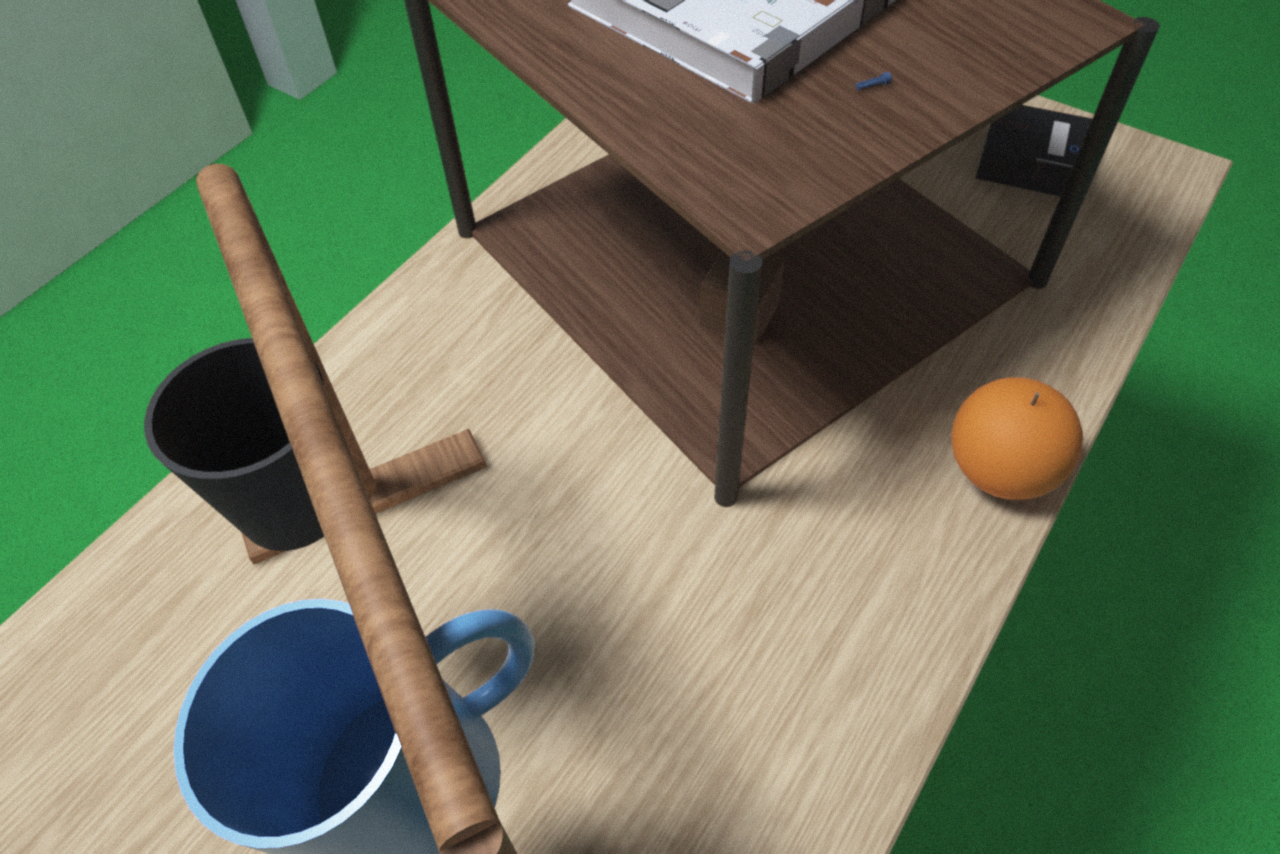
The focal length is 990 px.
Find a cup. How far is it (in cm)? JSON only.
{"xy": [230, 433], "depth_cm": 44.0}
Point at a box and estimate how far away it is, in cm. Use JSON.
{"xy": [1032, 149], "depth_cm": 80.6}
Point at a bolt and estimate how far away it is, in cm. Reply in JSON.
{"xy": [875, 81], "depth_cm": 55.3}
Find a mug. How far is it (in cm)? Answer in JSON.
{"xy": [322, 733], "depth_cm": 40.3}
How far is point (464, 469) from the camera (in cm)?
66.1
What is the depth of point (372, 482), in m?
0.642
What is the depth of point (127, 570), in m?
0.634
